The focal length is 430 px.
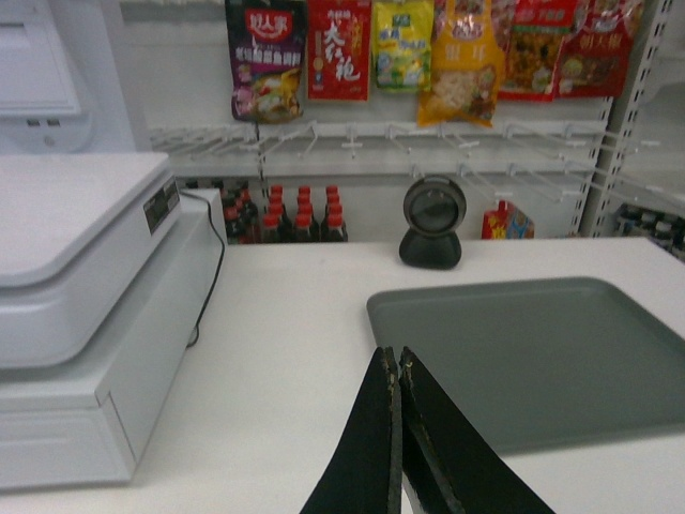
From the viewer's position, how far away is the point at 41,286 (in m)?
0.28

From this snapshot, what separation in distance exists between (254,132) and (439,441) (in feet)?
3.46

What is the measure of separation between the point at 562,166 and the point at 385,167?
46.6 centimetres

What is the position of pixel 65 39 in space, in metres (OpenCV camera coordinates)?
(-0.319, -0.252, 0.477)

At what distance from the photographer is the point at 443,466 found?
6.7 cm

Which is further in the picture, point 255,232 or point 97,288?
point 255,232

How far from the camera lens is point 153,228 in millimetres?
436

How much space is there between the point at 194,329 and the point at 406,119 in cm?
76.1

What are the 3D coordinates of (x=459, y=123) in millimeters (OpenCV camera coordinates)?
(257, -348, 1052)

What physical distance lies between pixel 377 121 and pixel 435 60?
187 mm

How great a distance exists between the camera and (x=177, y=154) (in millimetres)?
1061

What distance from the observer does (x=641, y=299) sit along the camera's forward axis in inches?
23.23

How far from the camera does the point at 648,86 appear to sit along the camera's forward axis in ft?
3.46

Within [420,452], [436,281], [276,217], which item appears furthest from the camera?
[276,217]

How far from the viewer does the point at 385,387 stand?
0.08m

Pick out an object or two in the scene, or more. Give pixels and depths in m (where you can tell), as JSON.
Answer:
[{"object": "white cash register", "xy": [86, 312], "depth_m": 0.306}, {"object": "silver tray", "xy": [536, 352]}]

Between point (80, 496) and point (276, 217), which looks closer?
point (80, 496)

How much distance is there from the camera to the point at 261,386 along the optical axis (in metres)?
0.45
